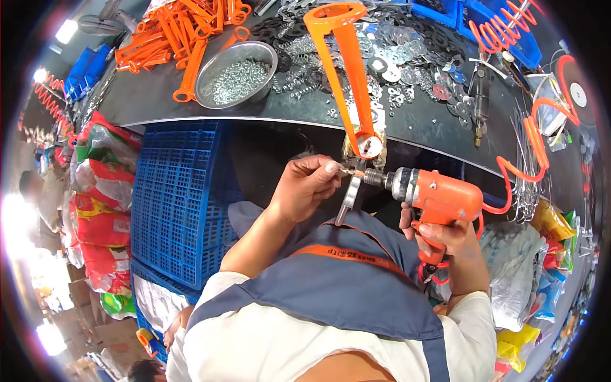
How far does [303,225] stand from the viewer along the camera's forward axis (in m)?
0.461

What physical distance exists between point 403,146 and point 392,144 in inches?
2.19

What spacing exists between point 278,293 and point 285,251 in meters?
0.196

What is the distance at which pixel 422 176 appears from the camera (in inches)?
6.93

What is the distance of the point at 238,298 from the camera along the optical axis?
0.211m

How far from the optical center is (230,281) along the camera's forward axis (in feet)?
0.878

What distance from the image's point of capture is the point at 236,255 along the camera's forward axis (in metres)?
0.329

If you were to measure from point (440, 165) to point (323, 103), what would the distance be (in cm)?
59.6

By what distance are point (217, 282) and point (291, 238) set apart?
0.663 ft

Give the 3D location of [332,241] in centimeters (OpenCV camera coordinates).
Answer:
(4.8, 8.1, 36.4)

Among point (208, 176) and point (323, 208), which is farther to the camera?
point (208, 176)

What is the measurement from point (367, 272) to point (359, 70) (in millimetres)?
278

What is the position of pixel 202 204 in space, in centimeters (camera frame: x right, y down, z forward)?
(-34.6, 2.1, 57.6)

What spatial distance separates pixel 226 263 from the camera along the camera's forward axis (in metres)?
0.344

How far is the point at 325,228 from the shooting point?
422 millimetres

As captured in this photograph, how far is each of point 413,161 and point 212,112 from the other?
2.845 feet

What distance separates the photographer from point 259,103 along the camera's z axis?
1.214 ft

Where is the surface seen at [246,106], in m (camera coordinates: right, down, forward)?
(-0.128, -0.194, 0.364)

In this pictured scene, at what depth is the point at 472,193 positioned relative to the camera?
145 mm
